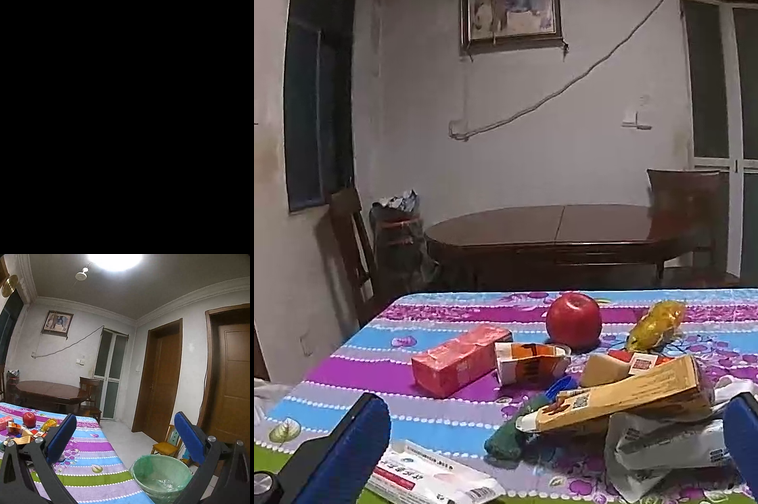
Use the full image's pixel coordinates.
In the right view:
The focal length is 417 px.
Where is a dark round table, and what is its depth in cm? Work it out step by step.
Location: (557, 235)
Endpoints: (428, 250), (696, 235)
Apparent span = sqrt((696 - 428)^2 + (250 - 235)^2) = 268 px
Actual span ≈ 93.2 cm
Distance = focal length * actual span / apparent span = 417 * 93.2 / 268 = 145.0 cm
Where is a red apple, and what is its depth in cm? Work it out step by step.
Location: (574, 318)
Endpoints: (573, 291), (573, 352)
Apparent span = 352 - 291 = 61 px
Actual span ≈ 8.4 cm
Distance = focal length * actual span / apparent span = 417 * 8.4 / 61 = 57.4 cm
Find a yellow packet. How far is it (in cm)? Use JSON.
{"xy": [656, 324], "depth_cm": 56.2}
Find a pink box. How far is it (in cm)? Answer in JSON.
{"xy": [459, 359], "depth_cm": 47.8}
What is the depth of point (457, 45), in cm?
215.3
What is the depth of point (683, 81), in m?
2.154
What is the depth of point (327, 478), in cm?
7.1
